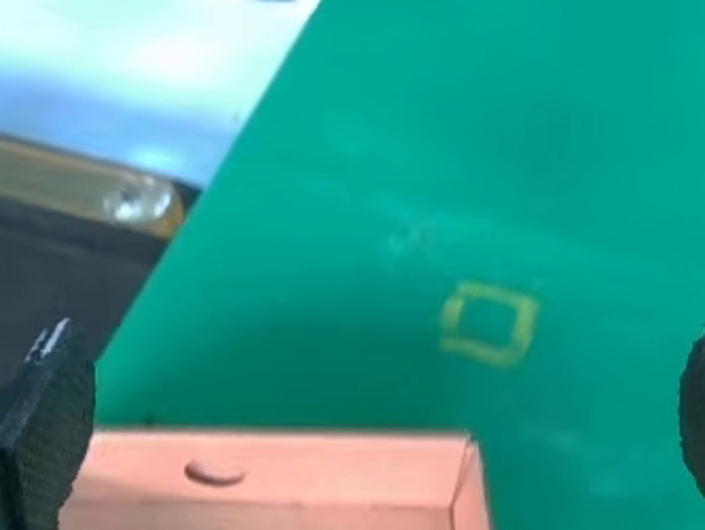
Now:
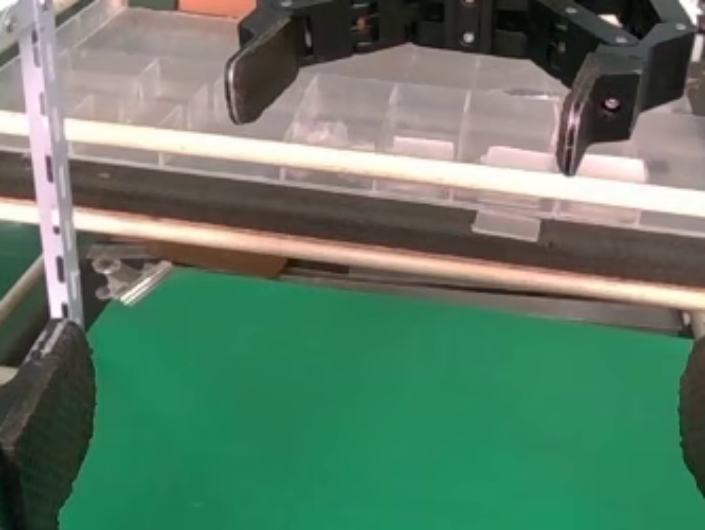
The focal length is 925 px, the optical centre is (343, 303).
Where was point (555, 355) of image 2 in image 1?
out of view
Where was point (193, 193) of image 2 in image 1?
out of view
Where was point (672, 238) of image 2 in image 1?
out of view
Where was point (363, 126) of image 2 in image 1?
out of view
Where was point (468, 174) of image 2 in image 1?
out of view
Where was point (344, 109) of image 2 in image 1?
out of view
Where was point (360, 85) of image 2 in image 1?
out of view
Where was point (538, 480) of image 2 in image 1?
out of view
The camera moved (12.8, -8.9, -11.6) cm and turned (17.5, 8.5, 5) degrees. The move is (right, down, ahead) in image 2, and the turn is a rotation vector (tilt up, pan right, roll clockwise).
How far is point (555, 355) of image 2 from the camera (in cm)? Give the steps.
In image 1: out of view, so can't triangulate
Estimated depth ≈ 79.1 cm
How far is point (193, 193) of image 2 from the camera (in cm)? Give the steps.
In image 1: out of view, so can't triangulate
Estimated depth ≈ 109.0 cm
